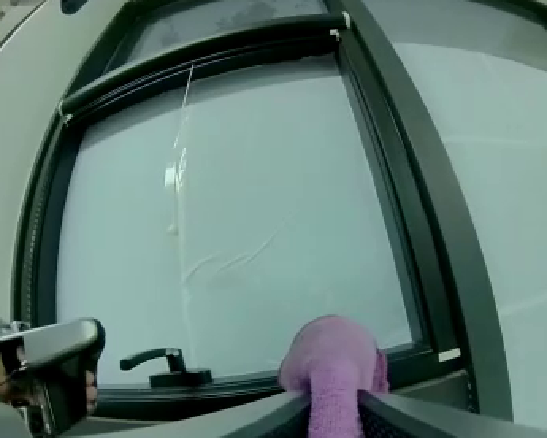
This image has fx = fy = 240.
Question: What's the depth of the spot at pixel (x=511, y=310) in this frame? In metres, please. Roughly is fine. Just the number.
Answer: 0.27

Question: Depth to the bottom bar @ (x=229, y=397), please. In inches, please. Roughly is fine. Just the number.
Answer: 11

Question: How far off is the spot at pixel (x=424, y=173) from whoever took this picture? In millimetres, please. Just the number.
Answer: 319

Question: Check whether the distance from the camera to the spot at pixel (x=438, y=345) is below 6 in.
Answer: No.

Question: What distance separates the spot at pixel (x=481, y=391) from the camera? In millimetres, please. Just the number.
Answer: 179

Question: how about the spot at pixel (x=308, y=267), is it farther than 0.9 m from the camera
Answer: No.

